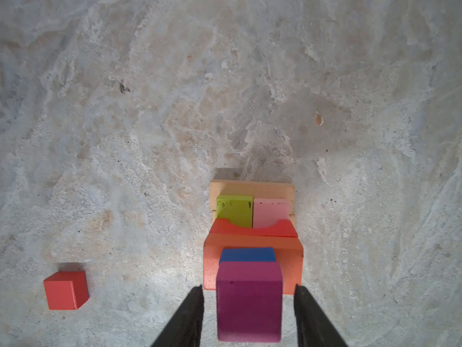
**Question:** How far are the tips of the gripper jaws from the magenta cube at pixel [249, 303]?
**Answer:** 0.8 cm

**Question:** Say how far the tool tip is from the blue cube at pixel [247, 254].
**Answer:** 2.1 cm

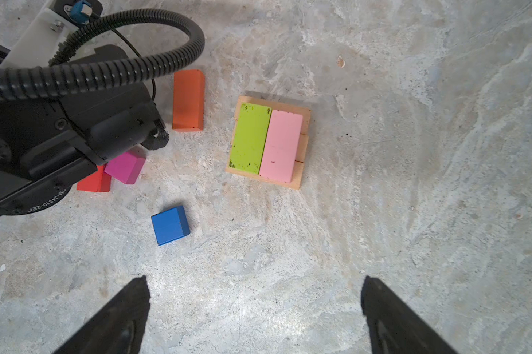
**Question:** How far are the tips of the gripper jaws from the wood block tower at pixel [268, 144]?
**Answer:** 14.5 cm

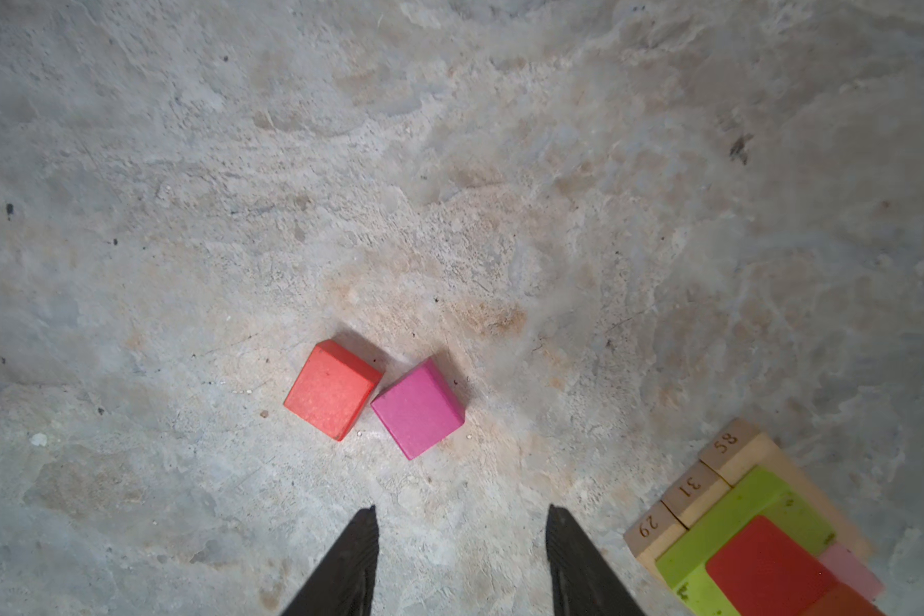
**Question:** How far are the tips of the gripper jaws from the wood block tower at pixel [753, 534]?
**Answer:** 12.1 cm

